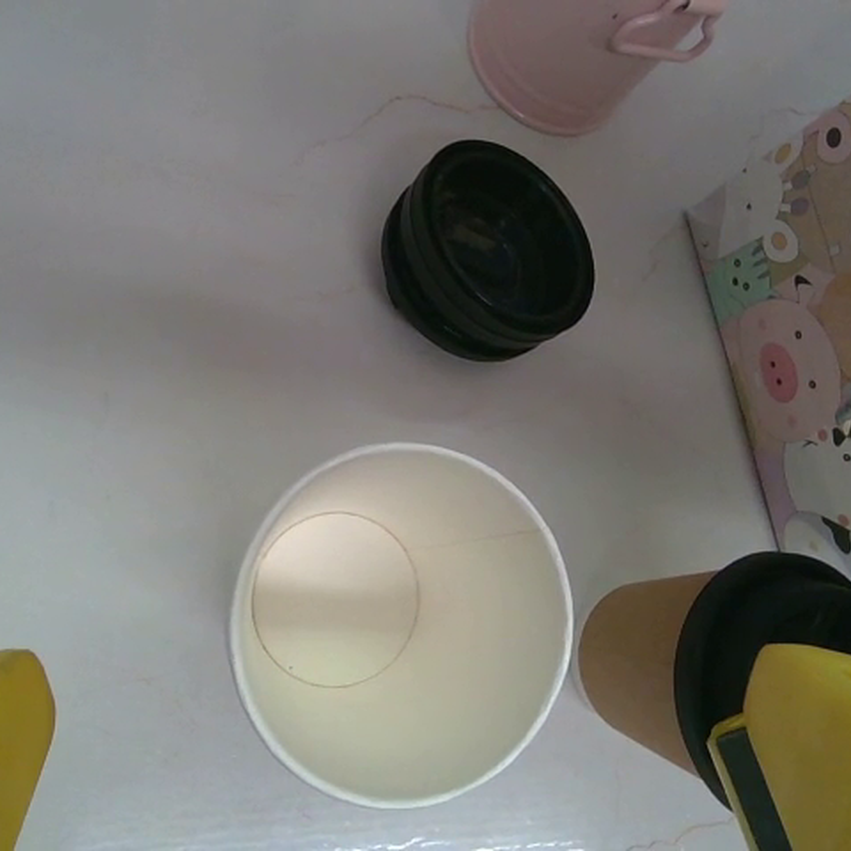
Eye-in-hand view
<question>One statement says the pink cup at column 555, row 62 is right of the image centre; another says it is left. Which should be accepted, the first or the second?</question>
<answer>the first</answer>
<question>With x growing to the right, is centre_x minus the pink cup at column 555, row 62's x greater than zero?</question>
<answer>no</answer>
